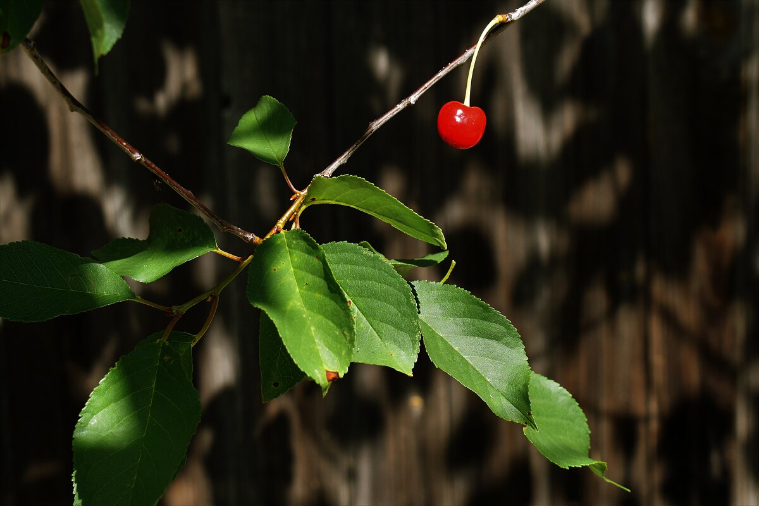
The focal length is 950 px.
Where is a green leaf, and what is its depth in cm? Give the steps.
Pixel: (303, 304)
Edge pixels: (272, 236), (340, 376)
Span in the image = sqrt((340 - 272)^2 + (376 - 236)^2) = 156 px
Real span ≈ 5.4 cm
Distance from the camera = focal length * real span / span in the image = 950 * 5.4 / 156 = 32.9 cm
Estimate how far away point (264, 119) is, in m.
0.419
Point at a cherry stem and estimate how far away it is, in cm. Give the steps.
Pixel: (477, 50)
Edge pixels: (463, 104), (498, 14)
Span in the image = sqrt((498 - 463)^2 + (104 - 14)^2) = 97 px
Real span ≈ 4.1 cm
Distance from the camera = focal length * real span / span in the image = 950 * 4.1 / 97 = 40.2 cm
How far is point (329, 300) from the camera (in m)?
0.332
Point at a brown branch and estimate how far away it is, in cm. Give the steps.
Pixel: (133, 150)
Edge pixels: (21, 45), (258, 243)
Span in the image = sqrt((258 - 21)^2 + (243 - 45)^2) = 309 px
Real span ≈ 10.7 cm
Distance from the camera = focal length * real span / span in the image = 950 * 10.7 / 309 = 32.9 cm
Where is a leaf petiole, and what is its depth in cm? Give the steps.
Pixel: (207, 320)
Edge pixels: (194, 345), (217, 295)
Span in the image = sqrt((217 - 194)^2 + (345 - 295)^2) = 55 px
Real span ≈ 2.1 cm
Distance from the camera = focal length * real span / span in the image = 950 * 2.1 / 55 = 36.3 cm
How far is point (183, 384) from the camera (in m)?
0.361
